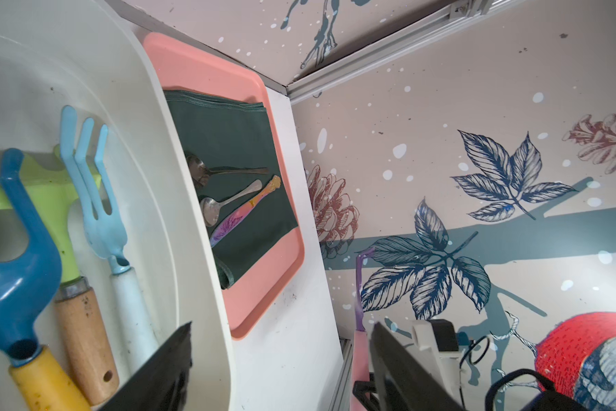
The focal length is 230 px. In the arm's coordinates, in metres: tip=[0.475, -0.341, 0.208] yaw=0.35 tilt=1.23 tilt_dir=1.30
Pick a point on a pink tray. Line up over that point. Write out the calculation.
Pink tray: pixel (187, 69)
Going straight down, the gripper lands at: (95, 322)
Offset right in the image ≈ 0.037 m
Offset up in the image ≈ 0.294 m
Image right, in the arm's axes = (cos(yaw), sin(yaw)) = (cos(0.35), sin(0.35)) = (0.939, 0.343)
Image up, in the arm's axes = (-sin(yaw), cos(yaw)) = (-0.343, 0.939)
Move = offset right × image right + offset up × image up = 0.037 × (0.939, 0.343) + 0.294 × (-0.343, 0.939) = (-0.066, 0.289) m
Goal = tip + move = (0.475, -0.341) + (-0.066, 0.289) = (0.409, -0.052) m
Distance to move = √((-0.066)² + 0.289²) = 0.296 m
Lined up already (within 0.02 m)? 0.296 ≥ 0.02, so no
